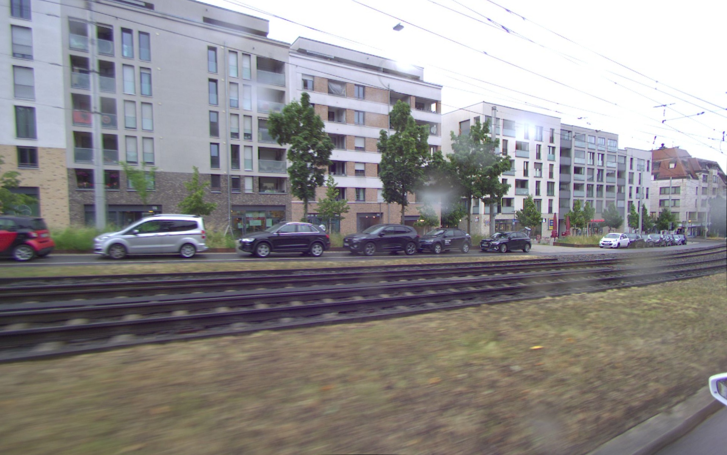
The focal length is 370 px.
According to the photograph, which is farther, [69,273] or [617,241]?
[617,241]

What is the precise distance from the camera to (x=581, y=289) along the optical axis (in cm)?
794

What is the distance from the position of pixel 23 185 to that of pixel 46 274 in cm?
2789

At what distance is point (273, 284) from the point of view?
8551mm

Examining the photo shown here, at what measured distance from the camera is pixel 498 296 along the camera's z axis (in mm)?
7221

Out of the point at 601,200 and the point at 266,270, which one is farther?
the point at 601,200

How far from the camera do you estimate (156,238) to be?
1517cm

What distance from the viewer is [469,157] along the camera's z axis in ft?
90.3

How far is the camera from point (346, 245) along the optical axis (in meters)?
18.9

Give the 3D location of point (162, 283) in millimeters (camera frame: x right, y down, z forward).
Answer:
(-4811, 1214, 8807)

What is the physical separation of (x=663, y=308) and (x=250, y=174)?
119ft

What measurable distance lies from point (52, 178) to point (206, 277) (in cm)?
2939

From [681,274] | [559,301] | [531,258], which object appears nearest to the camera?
[559,301]

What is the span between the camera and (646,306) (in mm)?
6382

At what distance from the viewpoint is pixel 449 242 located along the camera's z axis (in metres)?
23.4

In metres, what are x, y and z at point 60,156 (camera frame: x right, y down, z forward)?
(-24.29, -5.66, 29.62)

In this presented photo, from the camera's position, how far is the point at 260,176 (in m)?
40.2

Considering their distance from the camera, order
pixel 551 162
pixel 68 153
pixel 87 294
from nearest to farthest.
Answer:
pixel 87 294 < pixel 68 153 < pixel 551 162

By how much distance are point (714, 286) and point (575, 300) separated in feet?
17.4

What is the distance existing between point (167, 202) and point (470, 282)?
32.0m

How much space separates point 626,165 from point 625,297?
286 feet

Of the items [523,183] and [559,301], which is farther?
[523,183]

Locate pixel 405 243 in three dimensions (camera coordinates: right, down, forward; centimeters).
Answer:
(221, 71, 2087)
